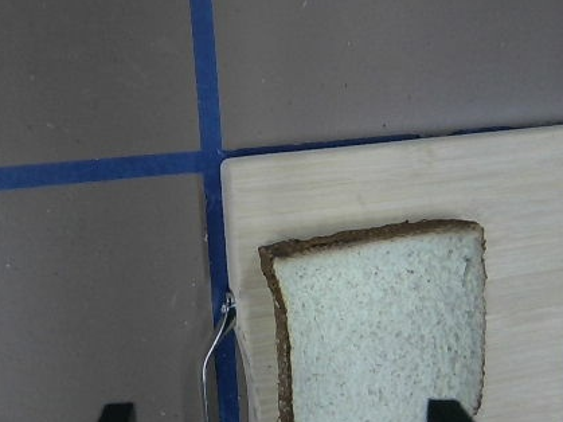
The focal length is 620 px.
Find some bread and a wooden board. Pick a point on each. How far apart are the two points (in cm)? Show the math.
Bread: at (380, 356), depth ≈ 29.5 cm
Wooden board: at (391, 182), depth ≈ 29.7 cm
Gap in the image plane ≈ 8.3 cm
Depth gap = 29.7 − 29.5 = 0.2 cm
Total distance = √(gap in the image plane² + depth gap²) = √(8.3² + 0.2²) = 8.3 cm
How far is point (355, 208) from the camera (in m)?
0.295
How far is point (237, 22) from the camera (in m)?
0.283
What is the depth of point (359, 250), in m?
0.284
